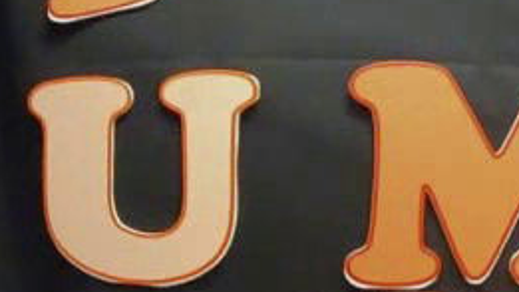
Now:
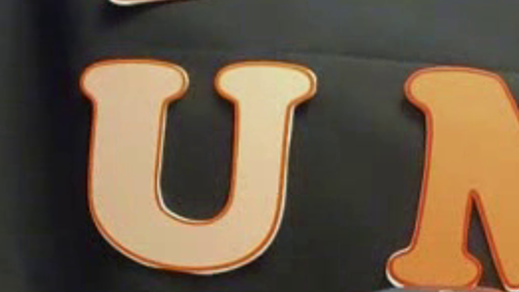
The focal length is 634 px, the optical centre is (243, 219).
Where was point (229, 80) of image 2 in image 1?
[173, 91]
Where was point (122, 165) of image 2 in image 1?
[75, 183]
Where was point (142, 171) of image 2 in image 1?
[95, 188]
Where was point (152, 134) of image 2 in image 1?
[101, 150]
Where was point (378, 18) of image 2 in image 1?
[319, 18]
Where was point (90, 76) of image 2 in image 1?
[37, 96]
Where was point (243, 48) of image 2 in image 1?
[185, 58]
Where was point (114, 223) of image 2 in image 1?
[72, 241]
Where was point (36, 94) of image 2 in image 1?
out of view
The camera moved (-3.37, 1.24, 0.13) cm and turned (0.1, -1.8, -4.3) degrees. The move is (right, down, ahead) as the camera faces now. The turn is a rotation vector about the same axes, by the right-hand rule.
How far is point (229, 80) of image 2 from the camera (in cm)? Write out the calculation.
Same point in image 1: (173, 91)
Lens distortion: too large to triangulate
Depth ~ 79.6 cm
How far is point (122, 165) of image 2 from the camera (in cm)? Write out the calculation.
Same point in image 1: (75, 183)
Lens distortion: too large to triangulate
Depth ~ 84.3 cm
